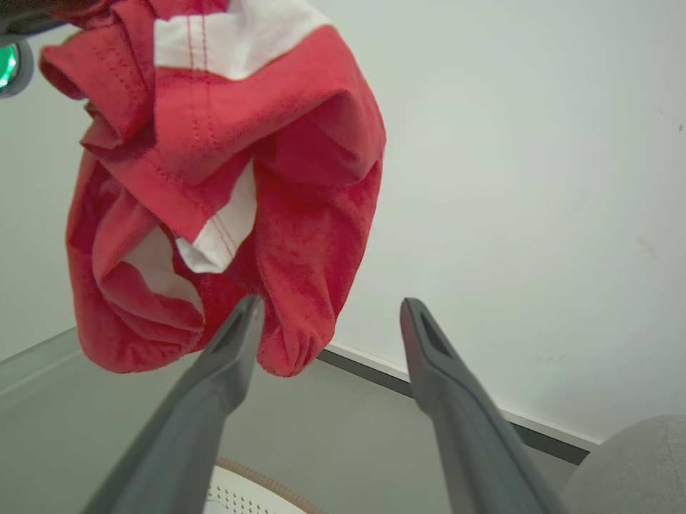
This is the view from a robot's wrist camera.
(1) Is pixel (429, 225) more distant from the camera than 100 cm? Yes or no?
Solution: No.
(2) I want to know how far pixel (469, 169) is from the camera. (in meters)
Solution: 0.579 m or so.
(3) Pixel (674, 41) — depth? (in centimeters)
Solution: Pixel (674, 41) sits about 42.7 cm away.
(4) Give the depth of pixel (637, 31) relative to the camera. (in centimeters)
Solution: Roughly 44.1 cm from the viewpoint.
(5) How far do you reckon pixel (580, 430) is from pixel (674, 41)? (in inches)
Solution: The distance is about 24.5 in.
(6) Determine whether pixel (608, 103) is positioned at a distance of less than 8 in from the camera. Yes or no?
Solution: No.
